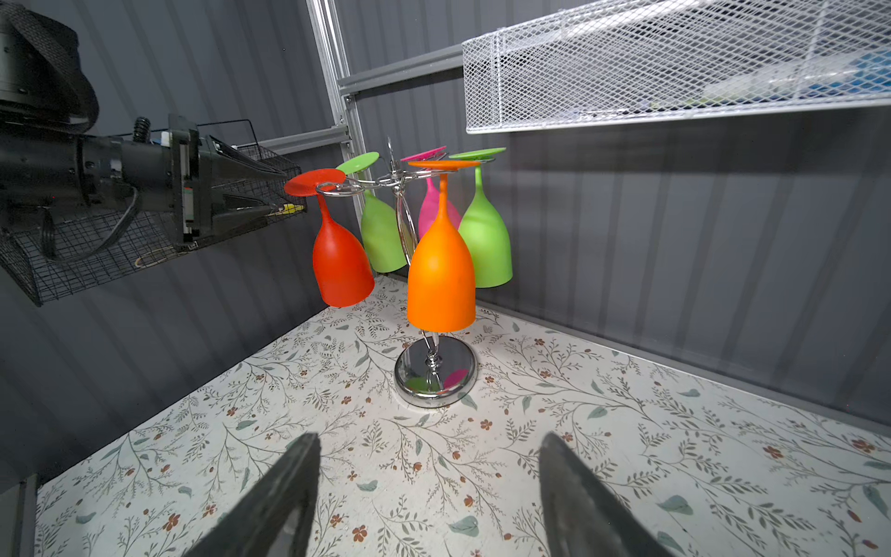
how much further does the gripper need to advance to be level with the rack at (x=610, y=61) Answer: 32.6 centimetres
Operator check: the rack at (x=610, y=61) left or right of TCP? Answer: Right
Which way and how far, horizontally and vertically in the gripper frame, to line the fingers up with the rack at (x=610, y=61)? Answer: Right: 19.8 centimetres, then up: 12.6 centimetres
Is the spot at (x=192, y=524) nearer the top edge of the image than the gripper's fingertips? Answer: No
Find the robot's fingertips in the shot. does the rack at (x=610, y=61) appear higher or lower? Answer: Higher
